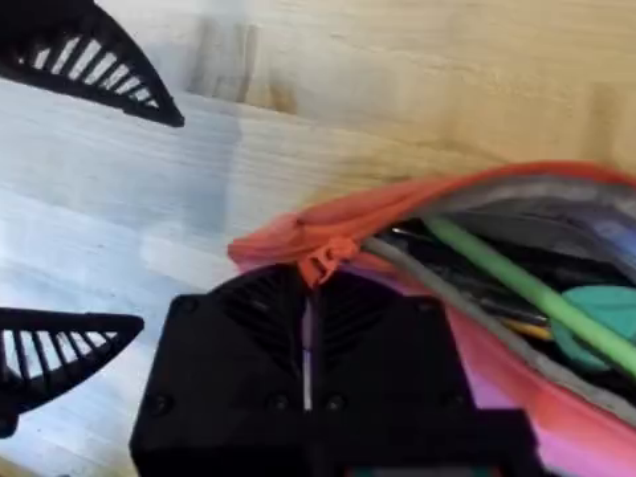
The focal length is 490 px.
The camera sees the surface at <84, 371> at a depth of 20.3cm.
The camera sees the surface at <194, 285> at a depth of 29.6cm.
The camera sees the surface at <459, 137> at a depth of 25.8cm.
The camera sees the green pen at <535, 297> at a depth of 22.0cm.
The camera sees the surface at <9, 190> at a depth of 32.6cm.
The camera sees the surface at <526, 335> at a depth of 23.1cm.
